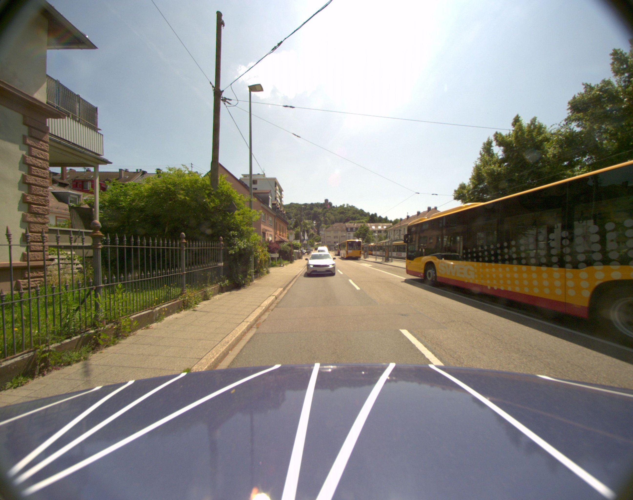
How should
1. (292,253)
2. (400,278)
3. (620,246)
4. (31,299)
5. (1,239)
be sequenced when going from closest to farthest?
(620,246)
(1,239)
(31,299)
(400,278)
(292,253)

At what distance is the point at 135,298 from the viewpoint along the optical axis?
5.71 metres

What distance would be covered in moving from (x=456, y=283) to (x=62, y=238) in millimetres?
12596

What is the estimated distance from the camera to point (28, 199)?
5.42 metres

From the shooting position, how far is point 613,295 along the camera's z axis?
3.66 meters

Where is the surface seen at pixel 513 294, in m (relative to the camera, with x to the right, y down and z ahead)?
(4.57, 0.98, 5.18)

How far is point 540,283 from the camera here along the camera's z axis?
455 cm

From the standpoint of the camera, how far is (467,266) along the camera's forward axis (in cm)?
681

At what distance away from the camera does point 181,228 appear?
8290 mm

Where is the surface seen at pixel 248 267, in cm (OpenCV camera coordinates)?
(-279, 59, 902)

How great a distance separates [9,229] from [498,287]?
11.8 m

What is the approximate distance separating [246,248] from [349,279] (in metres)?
6.62

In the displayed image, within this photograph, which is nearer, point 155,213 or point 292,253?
point 155,213

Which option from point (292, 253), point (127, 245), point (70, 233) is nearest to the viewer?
point (70, 233)

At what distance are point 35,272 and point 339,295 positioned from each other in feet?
27.5

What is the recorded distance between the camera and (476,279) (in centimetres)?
637

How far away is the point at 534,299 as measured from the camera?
4.65m

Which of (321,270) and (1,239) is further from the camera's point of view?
(321,270)

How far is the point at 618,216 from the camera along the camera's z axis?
16.2 feet

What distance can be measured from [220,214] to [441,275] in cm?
864

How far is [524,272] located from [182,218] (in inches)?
402

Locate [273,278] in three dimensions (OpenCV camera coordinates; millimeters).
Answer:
(-2506, 1461, 12487)

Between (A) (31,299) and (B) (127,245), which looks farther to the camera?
(B) (127,245)
